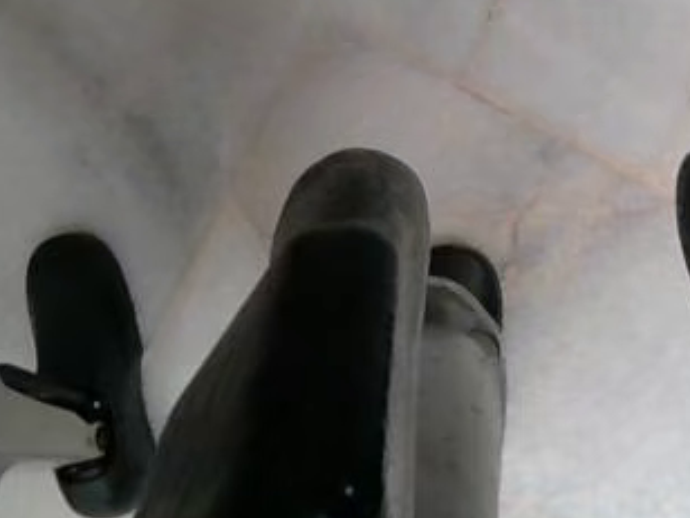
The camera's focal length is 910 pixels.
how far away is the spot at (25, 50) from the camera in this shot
66.1 cm
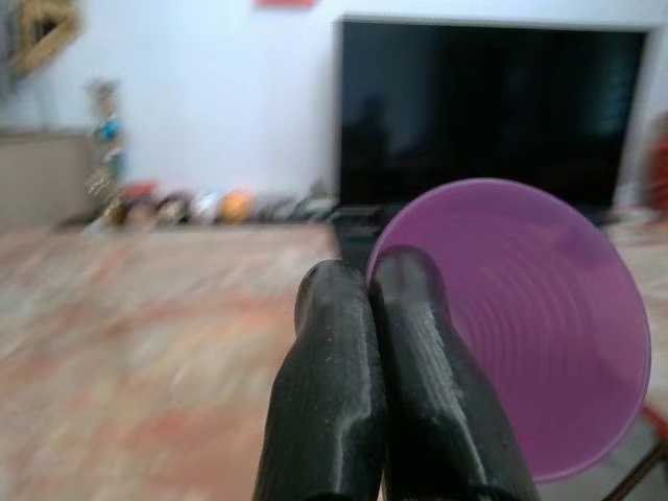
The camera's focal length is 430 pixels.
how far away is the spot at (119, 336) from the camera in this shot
48.5 cm
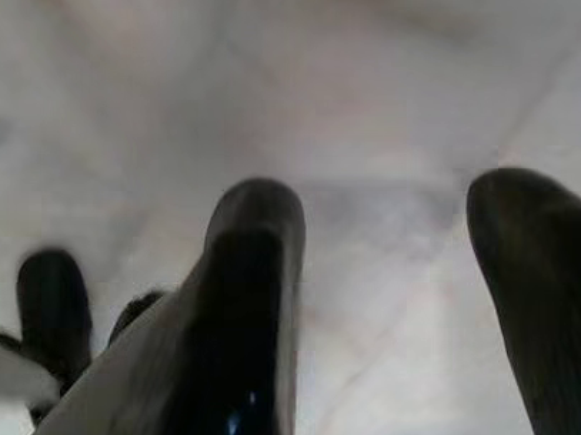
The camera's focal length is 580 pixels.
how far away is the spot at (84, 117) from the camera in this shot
61.7 cm
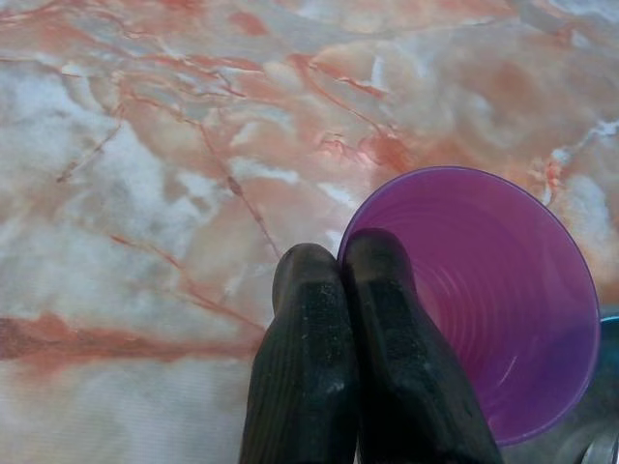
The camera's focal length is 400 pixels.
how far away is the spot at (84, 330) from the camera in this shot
16.4 cm
